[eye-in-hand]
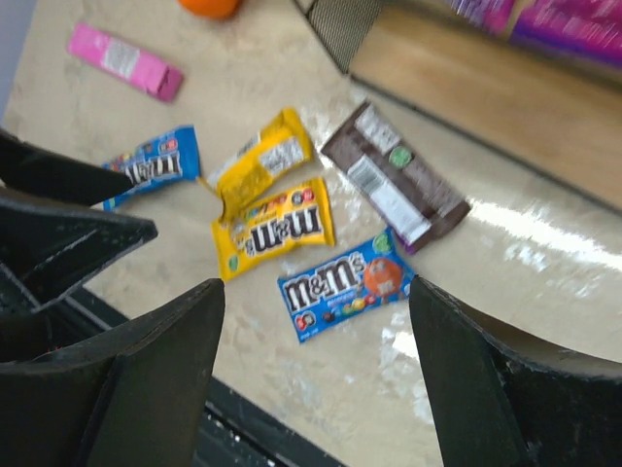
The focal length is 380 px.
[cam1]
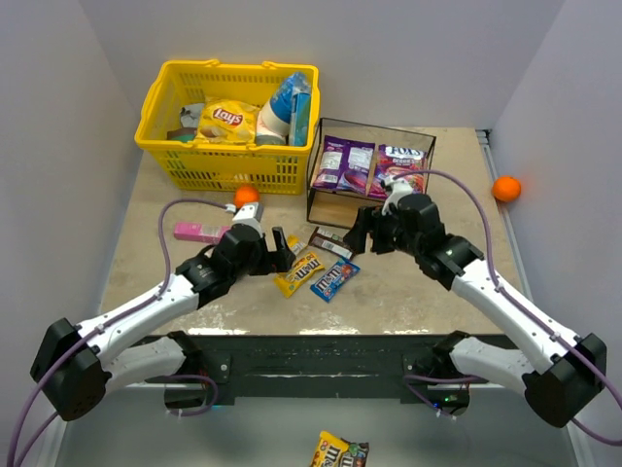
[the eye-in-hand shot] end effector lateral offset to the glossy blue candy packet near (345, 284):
Right 2 centimetres.
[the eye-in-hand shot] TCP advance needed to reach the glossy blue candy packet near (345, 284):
9 centimetres.
